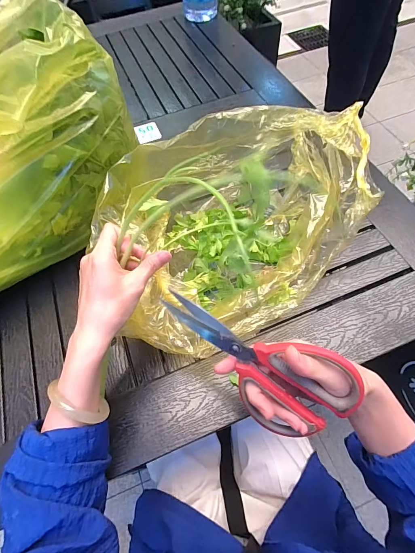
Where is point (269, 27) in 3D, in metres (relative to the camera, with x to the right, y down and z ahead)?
(0.242, -0.977, 1.171)

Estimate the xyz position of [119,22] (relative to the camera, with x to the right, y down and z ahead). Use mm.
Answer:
(-272, -783, 918)

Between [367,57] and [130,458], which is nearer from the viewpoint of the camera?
[130,458]

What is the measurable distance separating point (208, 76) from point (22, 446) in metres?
0.841

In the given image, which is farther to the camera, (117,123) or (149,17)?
(149,17)

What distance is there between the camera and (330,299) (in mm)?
445

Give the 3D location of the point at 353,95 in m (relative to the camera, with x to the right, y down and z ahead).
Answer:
(0.651, -0.807, 1.328)

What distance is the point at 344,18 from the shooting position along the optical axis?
3.841 ft

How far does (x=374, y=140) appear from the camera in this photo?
1.686 meters

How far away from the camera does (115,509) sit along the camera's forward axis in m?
0.925

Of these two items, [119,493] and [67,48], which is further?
[119,493]

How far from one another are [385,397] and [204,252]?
0.291m

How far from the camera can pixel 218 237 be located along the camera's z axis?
0.481 m

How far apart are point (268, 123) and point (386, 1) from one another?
1.156 metres

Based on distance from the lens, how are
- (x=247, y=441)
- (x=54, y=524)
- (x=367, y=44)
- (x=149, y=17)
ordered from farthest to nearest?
(x=367, y=44) → (x=149, y=17) → (x=247, y=441) → (x=54, y=524)

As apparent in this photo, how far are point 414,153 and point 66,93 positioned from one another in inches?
26.02

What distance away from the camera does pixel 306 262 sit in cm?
43.2

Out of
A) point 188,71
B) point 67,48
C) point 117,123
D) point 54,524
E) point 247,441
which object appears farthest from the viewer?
point 188,71

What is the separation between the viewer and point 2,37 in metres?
0.348

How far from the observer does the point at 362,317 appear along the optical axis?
431 millimetres

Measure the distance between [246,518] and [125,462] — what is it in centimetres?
27.4

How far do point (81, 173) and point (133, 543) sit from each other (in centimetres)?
62.1

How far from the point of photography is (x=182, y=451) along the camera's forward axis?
54.7cm
